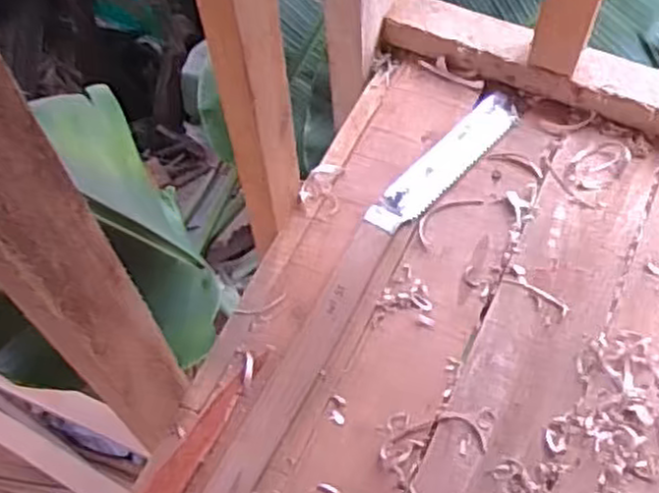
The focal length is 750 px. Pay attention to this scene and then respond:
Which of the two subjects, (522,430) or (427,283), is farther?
(427,283)

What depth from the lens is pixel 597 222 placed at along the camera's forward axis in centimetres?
66.1

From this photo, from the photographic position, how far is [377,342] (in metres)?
0.620

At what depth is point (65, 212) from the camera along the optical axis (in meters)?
0.370

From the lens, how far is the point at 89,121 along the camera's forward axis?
108.1 cm

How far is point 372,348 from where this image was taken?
2.026 feet

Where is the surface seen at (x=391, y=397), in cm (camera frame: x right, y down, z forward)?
(4.9, 12.0, 59.5)

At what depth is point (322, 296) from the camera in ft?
2.067

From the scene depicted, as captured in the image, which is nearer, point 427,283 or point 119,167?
point 427,283

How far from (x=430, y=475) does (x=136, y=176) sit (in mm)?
790

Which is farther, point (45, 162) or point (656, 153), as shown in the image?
point (656, 153)

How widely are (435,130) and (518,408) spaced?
276mm

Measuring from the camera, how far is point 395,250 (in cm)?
65.3

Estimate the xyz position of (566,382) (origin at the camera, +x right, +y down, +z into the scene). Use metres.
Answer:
(0.186, 0.107, 0.592)

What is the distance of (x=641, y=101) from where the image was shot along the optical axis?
67.8 centimetres

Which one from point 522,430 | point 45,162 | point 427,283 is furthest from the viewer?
point 427,283

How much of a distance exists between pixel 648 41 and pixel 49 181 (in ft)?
3.833

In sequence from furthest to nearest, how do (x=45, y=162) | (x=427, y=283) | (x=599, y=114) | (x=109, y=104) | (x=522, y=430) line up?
(x=109, y=104)
(x=599, y=114)
(x=427, y=283)
(x=522, y=430)
(x=45, y=162)

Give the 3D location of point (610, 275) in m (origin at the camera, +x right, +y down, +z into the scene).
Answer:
(0.237, 0.025, 0.636)

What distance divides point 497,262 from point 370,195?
0.126 meters

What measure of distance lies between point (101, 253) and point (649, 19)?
1.149m

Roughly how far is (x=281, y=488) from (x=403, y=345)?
0.492ft

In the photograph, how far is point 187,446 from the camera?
574 mm
